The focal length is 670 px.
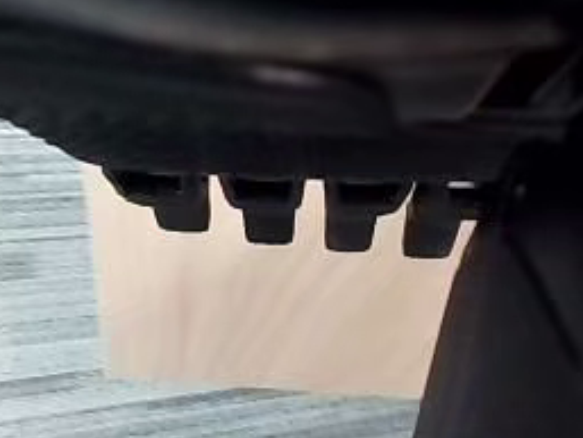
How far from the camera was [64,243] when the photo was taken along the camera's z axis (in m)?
0.681

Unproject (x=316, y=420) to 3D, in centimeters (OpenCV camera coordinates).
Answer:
(2.4, 19.7, 63.7)

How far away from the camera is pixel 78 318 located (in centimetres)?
64.5

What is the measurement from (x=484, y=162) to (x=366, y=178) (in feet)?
0.045

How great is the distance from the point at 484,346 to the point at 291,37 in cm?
3.2

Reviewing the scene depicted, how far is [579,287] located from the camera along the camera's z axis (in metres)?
0.050

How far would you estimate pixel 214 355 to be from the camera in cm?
51.2

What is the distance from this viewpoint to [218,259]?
0.373m

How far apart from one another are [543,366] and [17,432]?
615mm

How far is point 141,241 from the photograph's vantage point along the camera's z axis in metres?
0.356

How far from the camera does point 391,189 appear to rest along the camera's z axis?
9.4 centimetres

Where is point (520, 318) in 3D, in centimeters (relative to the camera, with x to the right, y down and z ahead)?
(1.9, 0.8, 5.6)

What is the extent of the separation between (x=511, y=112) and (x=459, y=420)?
29mm

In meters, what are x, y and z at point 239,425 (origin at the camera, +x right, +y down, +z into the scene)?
(-0.050, 0.196, 0.622)

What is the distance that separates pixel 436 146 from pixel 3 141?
73.0 centimetres

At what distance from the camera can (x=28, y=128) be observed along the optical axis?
0.237 ft

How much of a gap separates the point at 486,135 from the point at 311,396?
2.004 feet

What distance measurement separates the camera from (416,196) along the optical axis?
104mm
